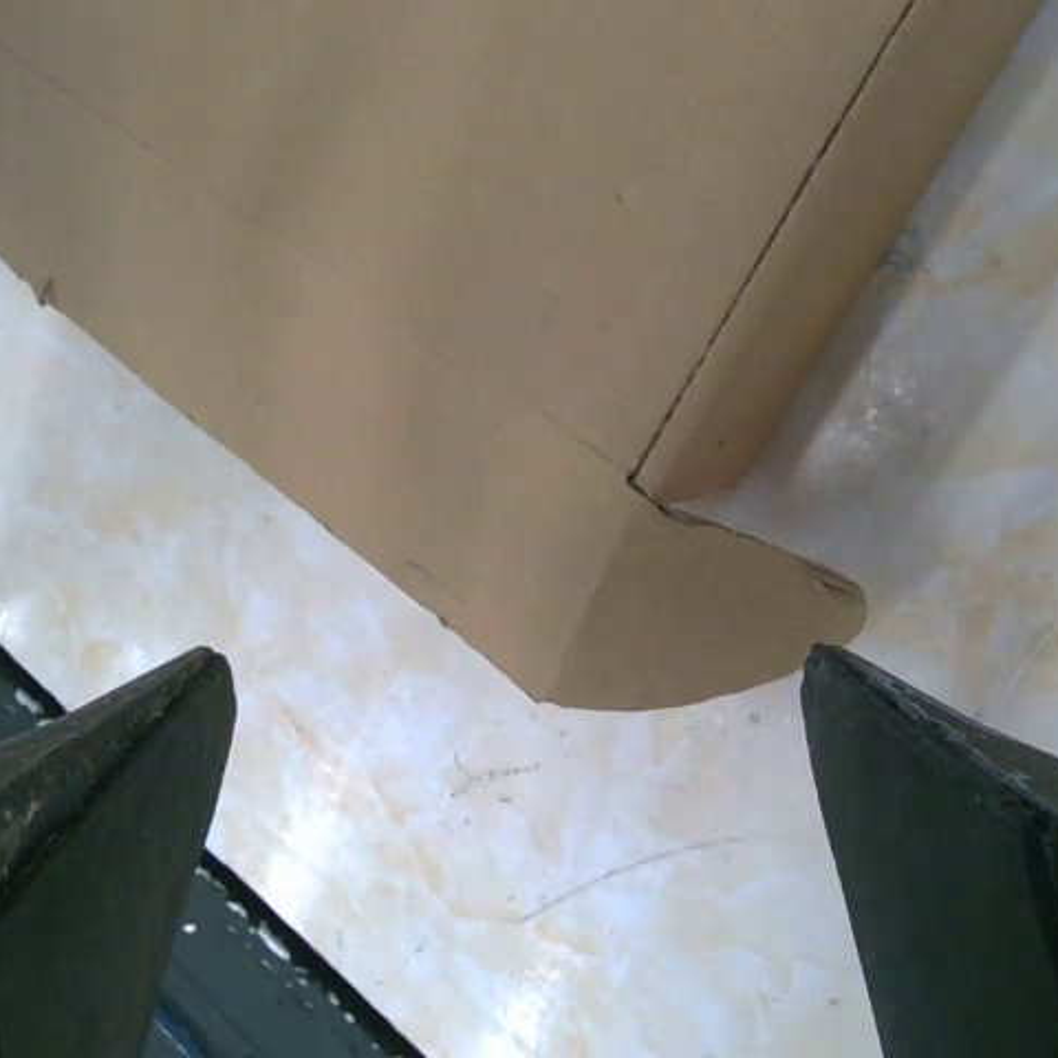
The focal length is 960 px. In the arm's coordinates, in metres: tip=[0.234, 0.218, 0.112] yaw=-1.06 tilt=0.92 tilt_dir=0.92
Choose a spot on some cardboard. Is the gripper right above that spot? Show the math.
Cardboard: pixel (468, 236)
Where the gripper would land: (629, 627)
Offset right in the image ≈ -0.027 m
Offset up in the image ≈ 0.076 m
Image right, in the arm's axes = (cos(yaw), sin(yaw)) = (cos(-1.06), sin(-1.06)) = (0.489, -0.872)
Image up, in the arm's axes = (-sin(yaw), cos(yaw)) = (0.872, 0.489)
Move = offset right × image right + offset up × image up = -0.027 × (0.489, -0.872) + 0.076 × (0.872, 0.489) = (0.053, 0.061) m
Goal = tip + move = (0.234, 0.218) + (0.053, 0.061) = (0.287, 0.279) m
Distance to move = √(0.053² + 0.061²) = 0.081 m
Lined up (within 0.02 m)? 0.081 ≥ 0.02, so no
